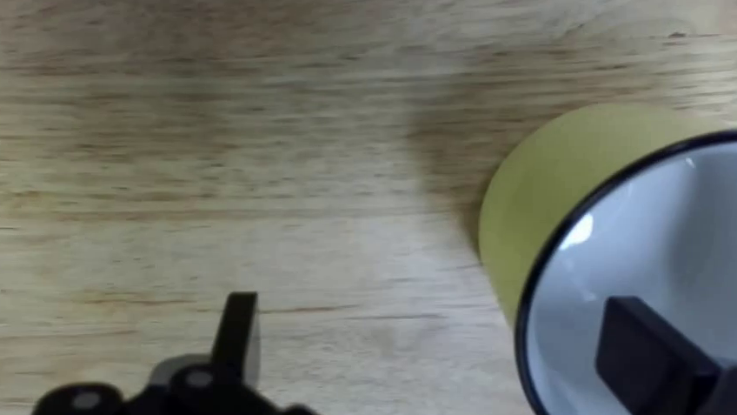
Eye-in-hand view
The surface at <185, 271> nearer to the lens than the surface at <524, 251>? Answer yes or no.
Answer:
no
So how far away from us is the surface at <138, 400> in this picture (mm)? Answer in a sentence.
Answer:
The distance from the camera to the surface at <138, 400> is 113 millimetres.
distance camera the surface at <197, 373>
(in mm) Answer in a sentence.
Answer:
The camera's distance to the surface at <197, 373> comes out to 112 millimetres.
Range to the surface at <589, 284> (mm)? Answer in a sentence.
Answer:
Seen from the camera, the surface at <589, 284> lies at a depth of 241 millimetres.
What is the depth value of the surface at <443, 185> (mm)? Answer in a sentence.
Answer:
In this image, the depth of the surface at <443, 185> is roughly 235 millimetres.
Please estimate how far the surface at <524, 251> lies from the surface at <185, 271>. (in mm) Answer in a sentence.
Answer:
The vector from the surface at <524, 251> to the surface at <185, 271> has a length of 137 millimetres.
